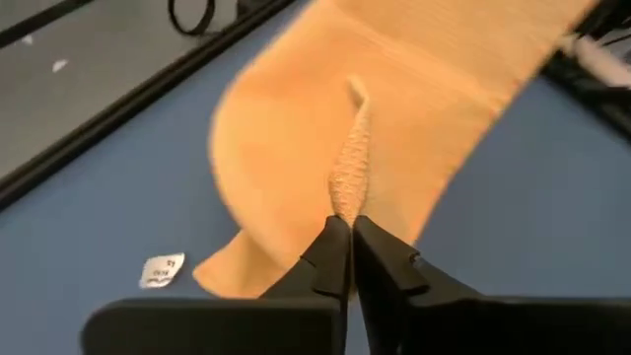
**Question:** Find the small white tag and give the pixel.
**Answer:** (162,270)

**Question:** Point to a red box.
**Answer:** I don't see the red box anywhere in the frame.

